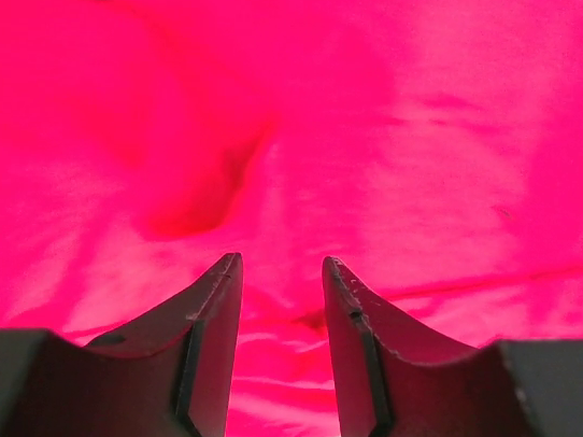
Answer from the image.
Query: Which is nearer to the camera, would you say: the surface at 61,212 or the surface at 257,266? Format: JSON
Result: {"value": "surface at 61,212"}
Query: Which is nearer to the camera, would you say: the surface at 203,138 or the surface at 139,385? Format: JSON
Result: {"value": "surface at 139,385"}
Query: Quick one: depth of the surface at 115,180? Measure in millimetres. Format: JSON
Result: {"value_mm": 201}
Query: Please estimate how far the surface at 115,180 lies from the surface at 139,385. Measure in millimetres. Format: JSON
Result: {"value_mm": 169}
Query: I'm checking: the surface at 201,14 further than 110mm from the camera? Format: JSON
Result: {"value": true}
Query: Estimate depth: the surface at 152,92. Measure in millimetres. Format: JSON
Result: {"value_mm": 193}
Query: The surface at 201,14 and the surface at 152,92: distance? Measure in millimetres. Format: JSON
Result: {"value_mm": 42}
Query: what's the real distance the surface at 257,266 to the surface at 203,138
Measure in millimetres. Format: JSON
Result: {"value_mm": 77}
